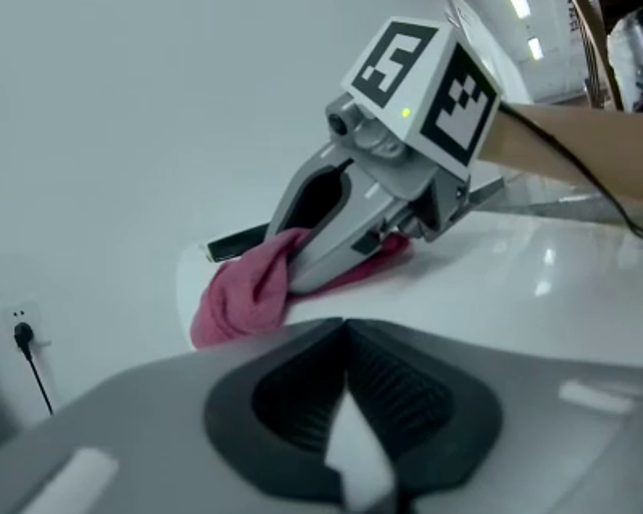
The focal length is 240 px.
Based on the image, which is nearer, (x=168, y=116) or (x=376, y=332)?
(x=376, y=332)

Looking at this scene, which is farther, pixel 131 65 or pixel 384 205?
pixel 131 65

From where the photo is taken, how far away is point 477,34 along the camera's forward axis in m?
1.58

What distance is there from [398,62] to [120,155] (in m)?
0.53

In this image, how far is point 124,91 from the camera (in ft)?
1.14

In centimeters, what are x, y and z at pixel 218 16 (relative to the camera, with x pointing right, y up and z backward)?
(-29.2, 60.9, -41.5)

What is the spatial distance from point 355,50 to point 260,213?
71.6 centimetres

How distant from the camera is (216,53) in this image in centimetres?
43.7

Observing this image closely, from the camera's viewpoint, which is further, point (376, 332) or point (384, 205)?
point (384, 205)

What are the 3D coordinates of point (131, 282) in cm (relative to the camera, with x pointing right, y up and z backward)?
(-36.4, -6.6, -41.6)

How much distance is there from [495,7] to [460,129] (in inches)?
163.24

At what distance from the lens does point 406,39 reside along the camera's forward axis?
0.09 meters

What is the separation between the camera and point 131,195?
0.40 metres

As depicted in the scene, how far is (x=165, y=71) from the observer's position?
38.4 centimetres

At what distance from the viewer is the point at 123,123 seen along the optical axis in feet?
1.19

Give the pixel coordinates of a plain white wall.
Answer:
[108, 26]

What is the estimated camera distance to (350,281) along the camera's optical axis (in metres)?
0.19

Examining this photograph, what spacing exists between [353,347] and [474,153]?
12.4 centimetres
